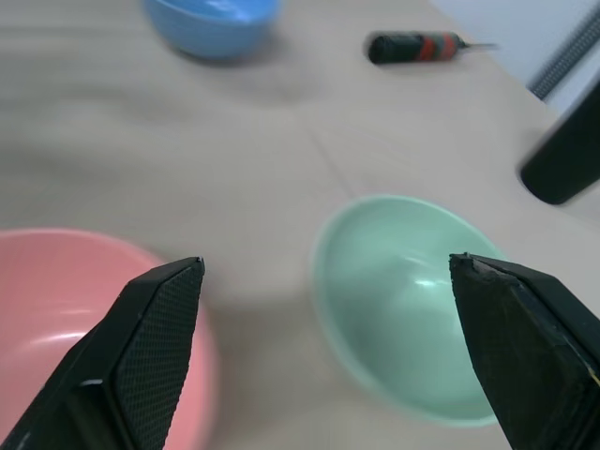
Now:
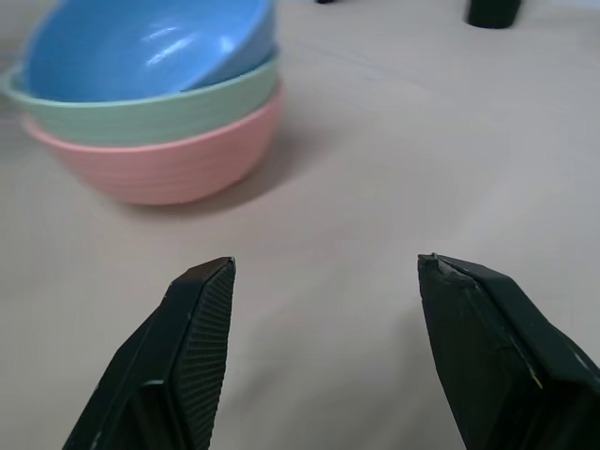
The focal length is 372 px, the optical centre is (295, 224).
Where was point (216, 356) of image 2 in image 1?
on the gripper
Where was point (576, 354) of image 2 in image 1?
on the gripper
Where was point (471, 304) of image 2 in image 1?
on the gripper
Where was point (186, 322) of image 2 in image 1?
on the gripper
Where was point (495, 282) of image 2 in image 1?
on the gripper
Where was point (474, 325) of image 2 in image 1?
on the gripper
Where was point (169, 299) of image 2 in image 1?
on the gripper
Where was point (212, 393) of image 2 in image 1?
on the gripper
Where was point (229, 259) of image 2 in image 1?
on the gripper
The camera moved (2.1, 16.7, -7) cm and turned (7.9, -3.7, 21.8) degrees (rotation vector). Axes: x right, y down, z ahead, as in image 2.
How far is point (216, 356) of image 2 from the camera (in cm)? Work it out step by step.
Match in image 1: it moves with the camera, so can't triangulate
Depth ≈ 7.7 cm
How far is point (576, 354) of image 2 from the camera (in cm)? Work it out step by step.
Match in image 1: it moves with the camera, so can't triangulate
Depth ≈ 5.8 cm
